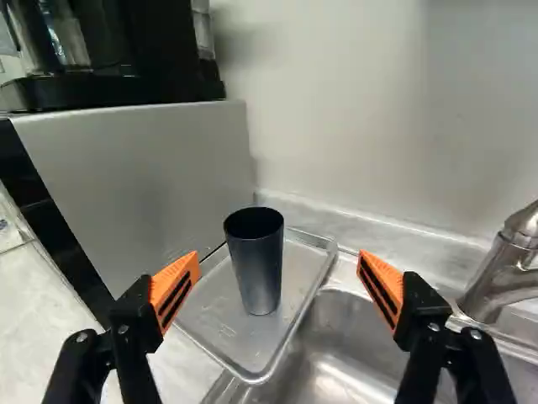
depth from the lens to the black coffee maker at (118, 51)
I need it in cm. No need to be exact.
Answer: Around 25 centimetres.
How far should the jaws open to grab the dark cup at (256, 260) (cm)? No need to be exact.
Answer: It's about 7 centimetres across.
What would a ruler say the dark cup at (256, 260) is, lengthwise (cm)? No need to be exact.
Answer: Estimated 18 centimetres.
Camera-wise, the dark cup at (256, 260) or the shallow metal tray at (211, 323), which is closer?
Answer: The dark cup is the nearer one.
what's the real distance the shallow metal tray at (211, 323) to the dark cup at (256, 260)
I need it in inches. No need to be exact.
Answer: Approximately 6 inches.
